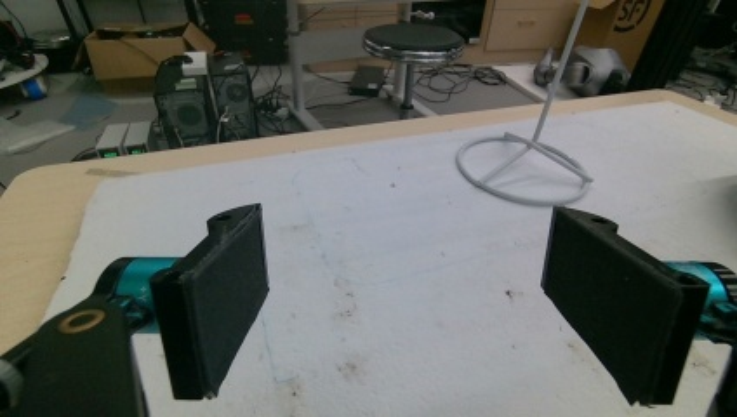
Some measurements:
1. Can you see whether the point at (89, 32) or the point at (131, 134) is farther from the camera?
The point at (89, 32) is further away.
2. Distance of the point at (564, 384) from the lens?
Depth: 0.22 m.
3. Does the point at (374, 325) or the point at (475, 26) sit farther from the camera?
The point at (475, 26), I'd say.
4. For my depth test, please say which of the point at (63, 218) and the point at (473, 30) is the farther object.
That would be the point at (473, 30).
